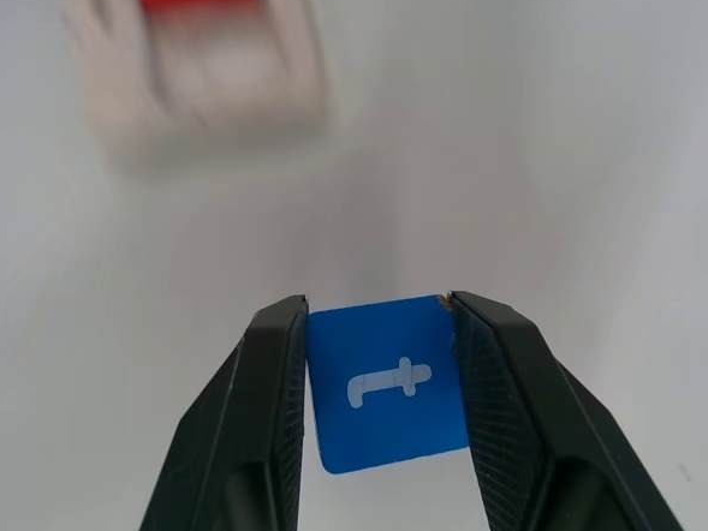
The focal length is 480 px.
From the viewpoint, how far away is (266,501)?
0.061 metres

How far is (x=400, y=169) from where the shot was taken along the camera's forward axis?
137 mm

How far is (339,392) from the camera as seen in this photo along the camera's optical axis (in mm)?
95

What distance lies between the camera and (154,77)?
0.419ft

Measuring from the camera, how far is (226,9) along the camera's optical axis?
0.435 ft

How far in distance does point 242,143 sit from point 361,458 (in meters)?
0.086

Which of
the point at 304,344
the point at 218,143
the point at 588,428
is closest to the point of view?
the point at 588,428

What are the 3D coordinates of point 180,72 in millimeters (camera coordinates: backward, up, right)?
(-129, 53, -47)

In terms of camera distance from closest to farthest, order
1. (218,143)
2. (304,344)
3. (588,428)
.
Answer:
(588,428), (304,344), (218,143)

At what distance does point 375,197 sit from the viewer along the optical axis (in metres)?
0.136

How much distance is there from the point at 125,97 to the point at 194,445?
4.02 inches

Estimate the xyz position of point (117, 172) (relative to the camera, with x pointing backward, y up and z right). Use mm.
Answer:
(-125, 25, -62)

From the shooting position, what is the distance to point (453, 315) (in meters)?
0.097

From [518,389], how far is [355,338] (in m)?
0.038

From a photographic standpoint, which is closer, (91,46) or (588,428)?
(588,428)

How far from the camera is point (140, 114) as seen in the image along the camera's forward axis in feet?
0.413

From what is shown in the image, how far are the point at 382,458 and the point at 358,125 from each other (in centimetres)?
8.9

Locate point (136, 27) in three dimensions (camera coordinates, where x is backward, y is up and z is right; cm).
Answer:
(-12.8, 6.4, -5.9)

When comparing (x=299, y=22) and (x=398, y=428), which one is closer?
(x=398, y=428)

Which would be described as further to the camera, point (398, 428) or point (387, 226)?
point (387, 226)

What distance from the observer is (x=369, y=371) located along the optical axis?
95 millimetres

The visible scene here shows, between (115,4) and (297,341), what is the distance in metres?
0.109

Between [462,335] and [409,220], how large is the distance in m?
0.051
